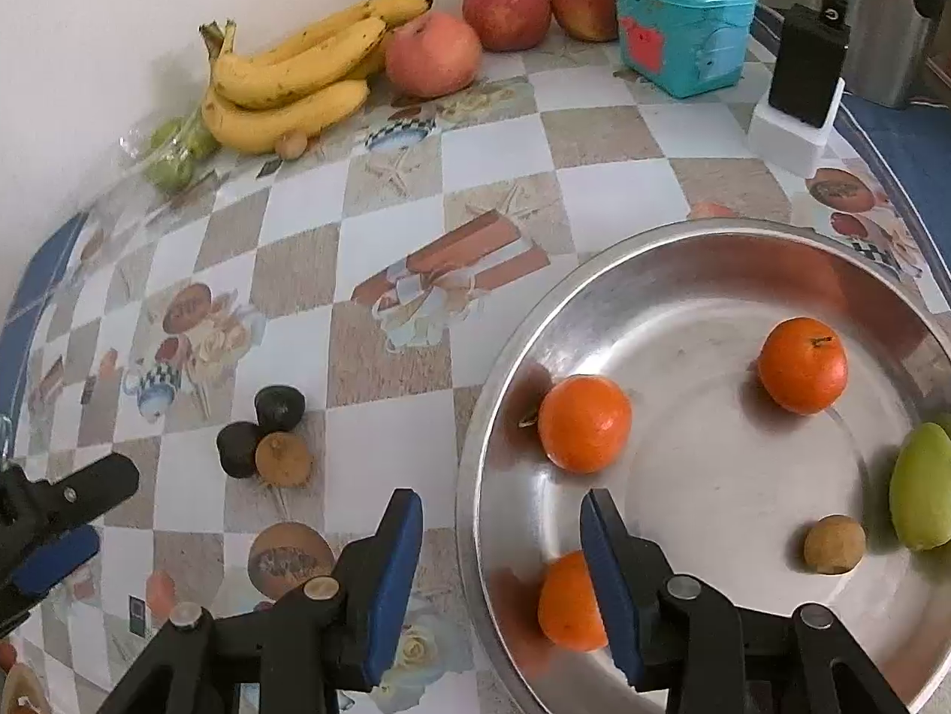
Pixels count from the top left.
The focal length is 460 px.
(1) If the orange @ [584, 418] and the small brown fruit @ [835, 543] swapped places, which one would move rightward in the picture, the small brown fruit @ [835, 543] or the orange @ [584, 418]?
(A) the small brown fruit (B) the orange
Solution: (B)
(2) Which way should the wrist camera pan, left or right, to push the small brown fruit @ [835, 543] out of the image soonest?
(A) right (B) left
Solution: (B)
